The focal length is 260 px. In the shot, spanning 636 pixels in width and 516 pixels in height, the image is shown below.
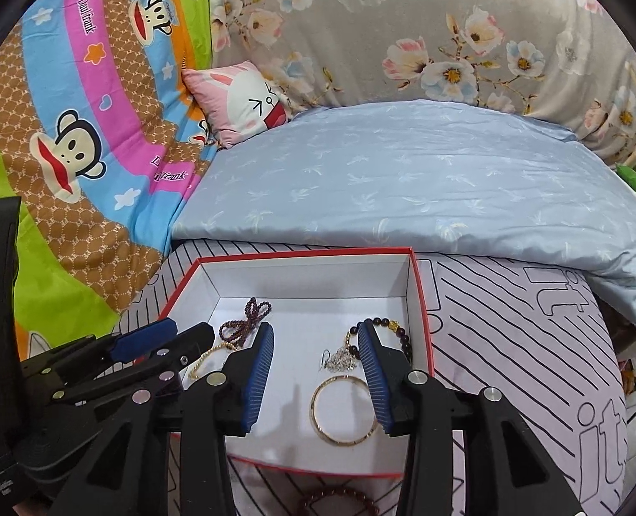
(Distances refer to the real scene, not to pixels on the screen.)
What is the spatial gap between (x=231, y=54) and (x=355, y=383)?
1.164m

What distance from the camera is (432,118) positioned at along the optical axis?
2.244 feet

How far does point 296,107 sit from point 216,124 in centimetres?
38.2

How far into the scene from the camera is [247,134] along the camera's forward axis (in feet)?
2.610

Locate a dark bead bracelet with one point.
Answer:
(391,331)

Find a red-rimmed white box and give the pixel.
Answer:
[307, 256]

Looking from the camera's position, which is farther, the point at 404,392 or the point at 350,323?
the point at 350,323

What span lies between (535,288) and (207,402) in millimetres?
325

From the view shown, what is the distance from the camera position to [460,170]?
15.53 inches

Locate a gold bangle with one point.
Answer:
(345, 410)

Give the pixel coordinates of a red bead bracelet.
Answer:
[337, 506]

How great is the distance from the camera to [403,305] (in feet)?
0.818

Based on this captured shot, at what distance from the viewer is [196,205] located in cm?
45.8

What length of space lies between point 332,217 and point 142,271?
0.336m

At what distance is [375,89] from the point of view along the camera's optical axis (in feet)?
2.710

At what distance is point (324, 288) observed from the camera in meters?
0.264

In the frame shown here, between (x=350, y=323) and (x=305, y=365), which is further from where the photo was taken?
(x=350, y=323)

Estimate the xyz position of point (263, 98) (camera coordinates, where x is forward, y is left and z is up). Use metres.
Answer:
(0.812, 0.198, 0.593)

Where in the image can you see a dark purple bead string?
[248,325]

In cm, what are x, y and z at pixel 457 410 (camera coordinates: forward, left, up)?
(6.0, -4.3, -4.6)

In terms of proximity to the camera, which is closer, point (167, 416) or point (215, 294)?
point (167, 416)

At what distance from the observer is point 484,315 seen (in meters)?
0.215
